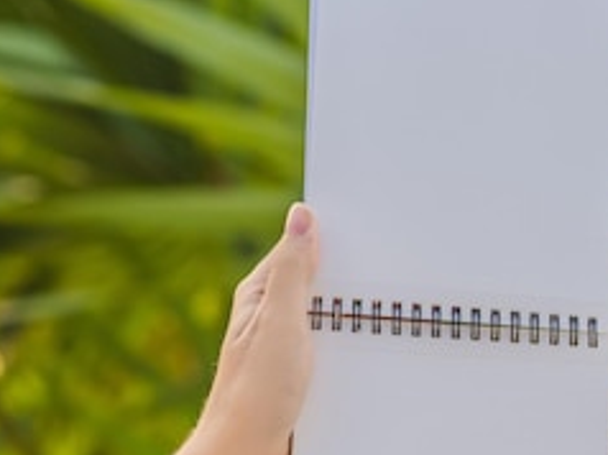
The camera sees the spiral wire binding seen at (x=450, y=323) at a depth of 1.29m.
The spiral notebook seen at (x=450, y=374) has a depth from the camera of 1.28m.
